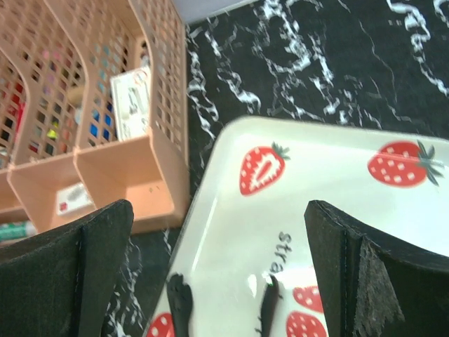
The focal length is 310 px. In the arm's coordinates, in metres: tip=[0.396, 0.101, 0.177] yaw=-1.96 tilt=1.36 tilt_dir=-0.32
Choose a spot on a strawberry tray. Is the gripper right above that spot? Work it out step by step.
Strawberry tray: pixel (404, 180)
Going straight down, the gripper lands at: (273, 263)
Offset right in the image ≈ 0.129 m
Offset up in the image ≈ 0.067 m
Image right, in the arm's axes = (cos(yaw), sin(yaw)) = (cos(-1.96), sin(-1.96)) = (-0.379, -0.925)
Image up, in the arm's axes = (-sin(yaw), cos(yaw)) = (0.925, -0.379)
Move = offset right × image right + offset up × image up = 0.129 × (-0.379, -0.925) + 0.067 × (0.925, -0.379) = (0.013, -0.145) m
Goal = tip + move = (0.396, 0.101) + (0.013, -0.145) = (0.409, -0.044) m
Length of the move = √(0.013² + (-0.145)²) = 0.146 m
Lined up (within 0.02 m)? 0.146 ≥ 0.02, so no
